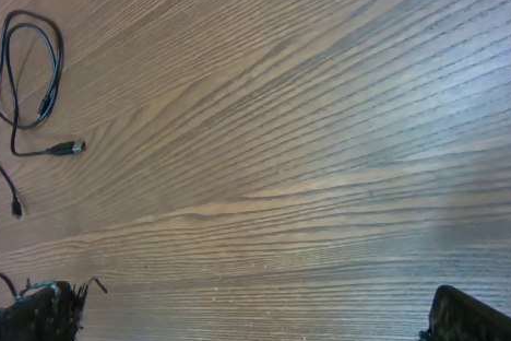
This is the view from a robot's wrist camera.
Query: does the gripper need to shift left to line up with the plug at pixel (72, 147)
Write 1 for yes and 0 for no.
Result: 1
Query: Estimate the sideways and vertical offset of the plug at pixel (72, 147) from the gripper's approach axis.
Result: left by 23.7cm / down by 8.3cm
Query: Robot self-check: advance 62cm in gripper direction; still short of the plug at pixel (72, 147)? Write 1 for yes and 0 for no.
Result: 0
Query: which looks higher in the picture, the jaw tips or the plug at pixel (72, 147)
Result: the plug at pixel (72, 147)
